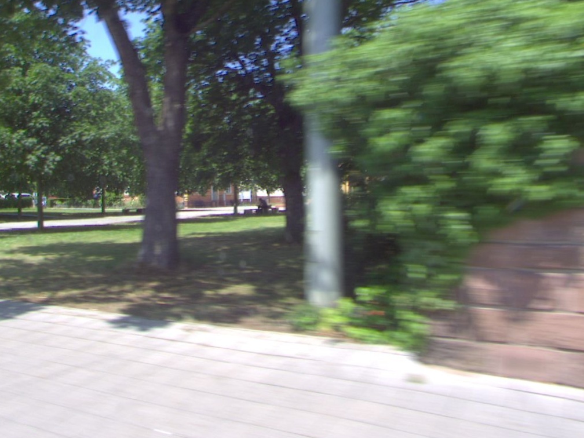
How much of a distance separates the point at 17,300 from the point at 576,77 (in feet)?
20.7

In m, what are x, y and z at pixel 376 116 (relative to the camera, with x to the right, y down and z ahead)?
(0.58, -0.69, 4.14)

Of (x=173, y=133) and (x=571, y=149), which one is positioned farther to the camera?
(x=173, y=133)

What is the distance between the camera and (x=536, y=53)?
11.6ft

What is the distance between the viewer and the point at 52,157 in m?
19.9

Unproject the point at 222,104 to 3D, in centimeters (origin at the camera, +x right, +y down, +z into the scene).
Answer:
(-183, -284, 1455)

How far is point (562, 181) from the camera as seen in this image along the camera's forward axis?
385 centimetres

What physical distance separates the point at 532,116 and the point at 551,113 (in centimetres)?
10

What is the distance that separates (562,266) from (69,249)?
1192 cm

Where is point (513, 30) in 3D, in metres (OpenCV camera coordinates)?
(1.37, -1.14, 3.80)

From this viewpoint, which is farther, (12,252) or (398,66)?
(12,252)

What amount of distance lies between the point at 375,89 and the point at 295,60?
2.34ft

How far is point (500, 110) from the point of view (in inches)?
150

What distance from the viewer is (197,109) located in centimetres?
1612

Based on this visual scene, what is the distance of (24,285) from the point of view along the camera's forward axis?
8.28 metres

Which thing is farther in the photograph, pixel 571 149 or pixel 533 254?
pixel 533 254

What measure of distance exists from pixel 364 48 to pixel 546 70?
3.52 feet

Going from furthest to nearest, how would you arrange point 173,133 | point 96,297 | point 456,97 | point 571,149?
point 173,133 > point 96,297 > point 456,97 > point 571,149

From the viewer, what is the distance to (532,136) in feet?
12.3

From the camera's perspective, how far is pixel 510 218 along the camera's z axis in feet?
13.2

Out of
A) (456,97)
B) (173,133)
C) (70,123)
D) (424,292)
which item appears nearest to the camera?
(456,97)

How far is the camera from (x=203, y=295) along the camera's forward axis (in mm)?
7260

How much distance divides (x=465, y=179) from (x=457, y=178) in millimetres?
97
